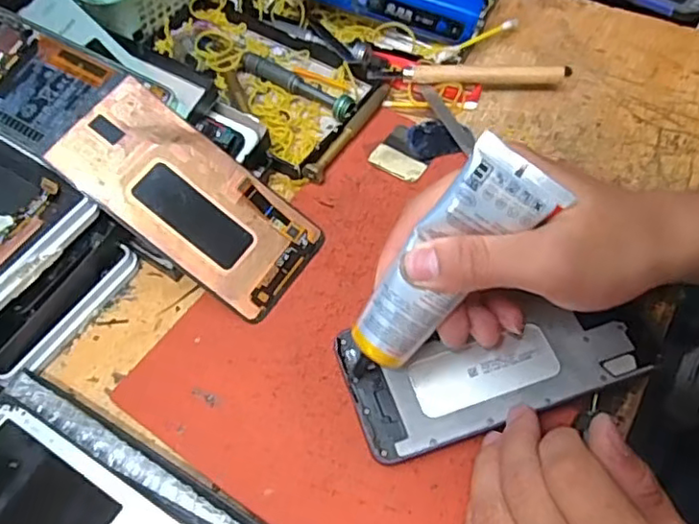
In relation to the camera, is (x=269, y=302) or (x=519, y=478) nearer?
(x=519, y=478)

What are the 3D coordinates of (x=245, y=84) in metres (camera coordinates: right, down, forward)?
(-0.074, -0.125, 0.436)

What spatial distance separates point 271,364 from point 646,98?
301 mm

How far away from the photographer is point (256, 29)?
460mm

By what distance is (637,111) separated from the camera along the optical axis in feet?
1.343

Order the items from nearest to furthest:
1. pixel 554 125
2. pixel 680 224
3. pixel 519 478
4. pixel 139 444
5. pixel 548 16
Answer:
pixel 519 478 < pixel 680 224 < pixel 139 444 < pixel 554 125 < pixel 548 16

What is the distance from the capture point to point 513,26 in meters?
0.448

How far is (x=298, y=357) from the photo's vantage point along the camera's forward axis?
0.328m

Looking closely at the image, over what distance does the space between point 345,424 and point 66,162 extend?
0.654ft

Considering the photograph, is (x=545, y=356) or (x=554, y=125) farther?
(x=554, y=125)

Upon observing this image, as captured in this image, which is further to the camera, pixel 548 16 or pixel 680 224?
pixel 548 16

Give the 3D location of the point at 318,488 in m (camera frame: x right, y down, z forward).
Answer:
(-0.015, 0.107, 0.292)

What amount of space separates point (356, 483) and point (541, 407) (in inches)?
3.76

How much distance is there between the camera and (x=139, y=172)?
0.337m

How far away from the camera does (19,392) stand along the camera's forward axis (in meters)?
0.311

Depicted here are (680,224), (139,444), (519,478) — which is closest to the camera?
(519,478)

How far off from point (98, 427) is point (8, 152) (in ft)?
0.533

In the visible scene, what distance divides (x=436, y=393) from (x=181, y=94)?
0.241m

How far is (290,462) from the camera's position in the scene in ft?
0.983

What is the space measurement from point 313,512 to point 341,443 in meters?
0.034

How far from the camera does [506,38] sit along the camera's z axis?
44.9 cm

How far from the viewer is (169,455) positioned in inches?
12.13

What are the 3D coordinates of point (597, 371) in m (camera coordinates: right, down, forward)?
(0.122, 0.054, 0.309)
